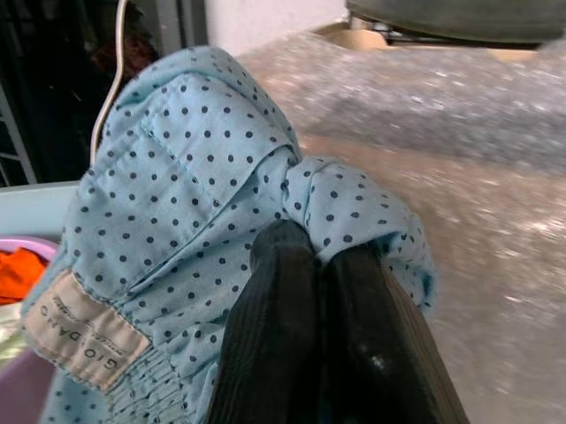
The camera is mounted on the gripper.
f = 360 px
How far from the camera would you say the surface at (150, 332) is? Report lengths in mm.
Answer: 109 mm
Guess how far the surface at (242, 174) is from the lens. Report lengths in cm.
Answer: 10.8 cm
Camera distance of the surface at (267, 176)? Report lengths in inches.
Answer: 4.2 in
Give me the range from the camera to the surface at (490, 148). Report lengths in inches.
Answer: 8.2 in
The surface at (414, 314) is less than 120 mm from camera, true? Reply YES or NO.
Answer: YES
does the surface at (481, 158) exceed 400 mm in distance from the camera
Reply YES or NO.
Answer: NO
